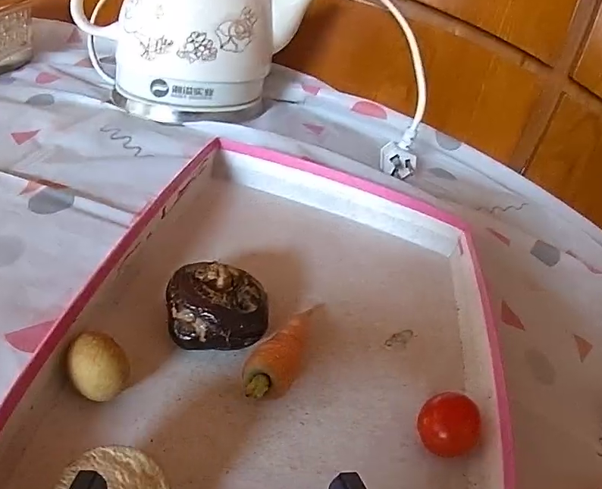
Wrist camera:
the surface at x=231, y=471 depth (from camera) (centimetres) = 15.5
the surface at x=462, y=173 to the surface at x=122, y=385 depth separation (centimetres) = 32.3
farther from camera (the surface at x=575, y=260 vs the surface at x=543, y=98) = surface at x=543, y=98
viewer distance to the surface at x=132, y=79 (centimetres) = 39.0
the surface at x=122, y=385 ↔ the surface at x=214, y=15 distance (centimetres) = 32.0
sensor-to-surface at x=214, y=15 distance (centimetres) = 35.8
